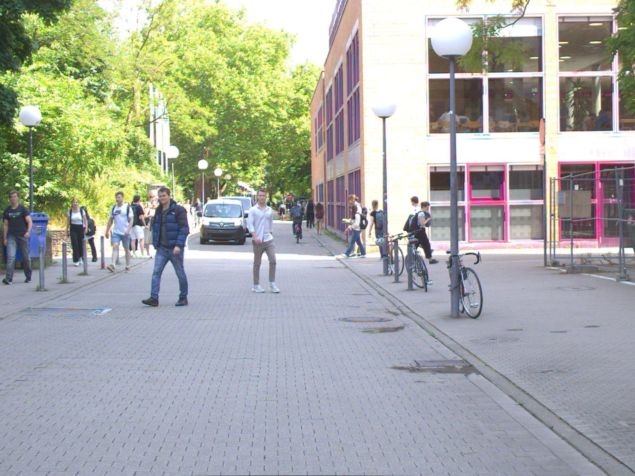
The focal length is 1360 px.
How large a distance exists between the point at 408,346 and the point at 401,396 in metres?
3.94

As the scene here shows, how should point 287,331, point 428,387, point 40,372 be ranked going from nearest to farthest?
point 428,387
point 40,372
point 287,331

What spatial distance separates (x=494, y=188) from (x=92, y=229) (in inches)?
553

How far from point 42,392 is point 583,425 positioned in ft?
14.6

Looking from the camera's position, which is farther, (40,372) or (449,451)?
(40,372)

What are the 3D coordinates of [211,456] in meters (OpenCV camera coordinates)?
(-0.65, 1.33, 8.33)

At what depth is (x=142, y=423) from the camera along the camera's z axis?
9564mm

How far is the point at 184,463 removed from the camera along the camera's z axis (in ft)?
26.5

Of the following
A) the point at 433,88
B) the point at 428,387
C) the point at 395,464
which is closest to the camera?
the point at 395,464

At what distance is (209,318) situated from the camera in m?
18.9

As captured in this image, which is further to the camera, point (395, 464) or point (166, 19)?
point (166, 19)

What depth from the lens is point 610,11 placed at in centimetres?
4294

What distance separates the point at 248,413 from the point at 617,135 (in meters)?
34.7

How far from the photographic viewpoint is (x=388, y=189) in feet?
141

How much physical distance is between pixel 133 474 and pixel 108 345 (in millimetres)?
7310

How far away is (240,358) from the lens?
45.3ft

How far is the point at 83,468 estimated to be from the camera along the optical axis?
796 cm

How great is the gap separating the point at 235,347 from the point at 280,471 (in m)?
6.97

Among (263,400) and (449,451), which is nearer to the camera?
(449,451)

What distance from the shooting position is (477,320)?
698 inches

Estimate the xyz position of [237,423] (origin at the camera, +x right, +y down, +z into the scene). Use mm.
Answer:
(-567, 1306, 9624)

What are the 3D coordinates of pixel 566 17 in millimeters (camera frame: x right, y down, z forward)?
(7802, -6889, 42836)

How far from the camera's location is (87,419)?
32.4 feet
